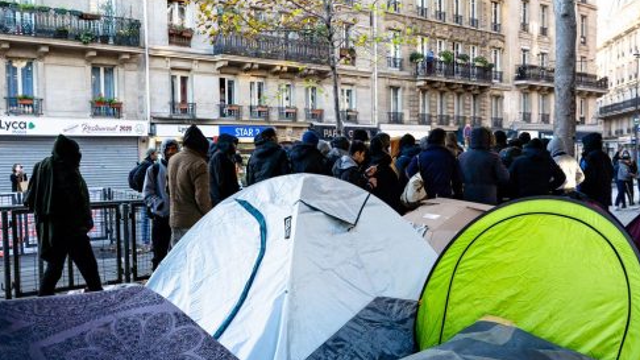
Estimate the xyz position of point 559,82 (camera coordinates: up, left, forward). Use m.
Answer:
(1.88, -4.64, 13.19)

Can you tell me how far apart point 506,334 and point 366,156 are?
17.1 ft

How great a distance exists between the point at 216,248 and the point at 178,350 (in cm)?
298

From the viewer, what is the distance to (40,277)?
26.0 feet

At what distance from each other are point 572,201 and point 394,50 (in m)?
33.3

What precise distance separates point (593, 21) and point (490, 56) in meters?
12.3

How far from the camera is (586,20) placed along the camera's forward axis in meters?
49.4

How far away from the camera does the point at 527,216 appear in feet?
13.8

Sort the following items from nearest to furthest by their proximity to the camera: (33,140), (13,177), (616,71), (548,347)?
(548,347), (13,177), (33,140), (616,71)

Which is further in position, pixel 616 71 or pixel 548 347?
pixel 616 71

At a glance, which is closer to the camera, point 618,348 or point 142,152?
point 618,348

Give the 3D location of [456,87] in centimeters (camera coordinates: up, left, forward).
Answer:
(541, -802, 3989)

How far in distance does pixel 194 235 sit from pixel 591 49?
4999cm

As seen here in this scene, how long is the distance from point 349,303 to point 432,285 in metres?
0.60

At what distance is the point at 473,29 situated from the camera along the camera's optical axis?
41084 mm

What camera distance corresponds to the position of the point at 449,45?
3982 cm

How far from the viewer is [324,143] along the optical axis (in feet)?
32.7

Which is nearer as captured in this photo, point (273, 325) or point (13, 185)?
point (273, 325)

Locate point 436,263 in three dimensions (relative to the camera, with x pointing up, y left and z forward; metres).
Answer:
(-0.57, -0.80, 4.62)

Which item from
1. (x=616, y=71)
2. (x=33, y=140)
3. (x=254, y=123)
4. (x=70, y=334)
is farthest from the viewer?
(x=616, y=71)

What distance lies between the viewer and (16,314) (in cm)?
210

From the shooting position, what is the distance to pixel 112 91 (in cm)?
2724

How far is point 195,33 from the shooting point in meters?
28.8
